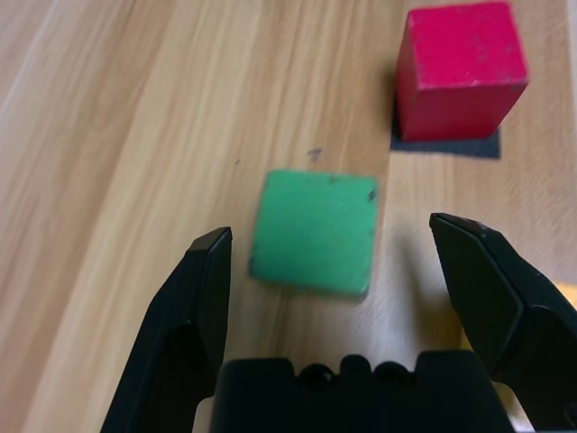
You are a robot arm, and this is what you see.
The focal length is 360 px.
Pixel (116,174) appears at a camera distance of 19.1 cm.
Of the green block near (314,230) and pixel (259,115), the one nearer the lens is the green block near (314,230).
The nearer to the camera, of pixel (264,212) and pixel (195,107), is pixel (264,212).
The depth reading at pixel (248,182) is 18.0 cm.
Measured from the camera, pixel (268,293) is 16.1 cm away.
